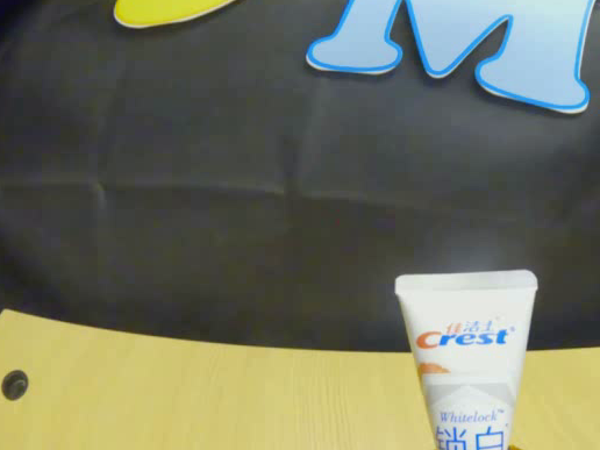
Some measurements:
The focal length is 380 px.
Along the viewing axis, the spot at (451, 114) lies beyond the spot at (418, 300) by 0.465 meters.
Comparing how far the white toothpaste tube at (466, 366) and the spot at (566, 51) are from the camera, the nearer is the white toothpaste tube at (466, 366).
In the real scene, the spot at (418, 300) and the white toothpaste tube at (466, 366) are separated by 0.023 meters, point to point.
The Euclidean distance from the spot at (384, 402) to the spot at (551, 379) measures 0.255 meters.
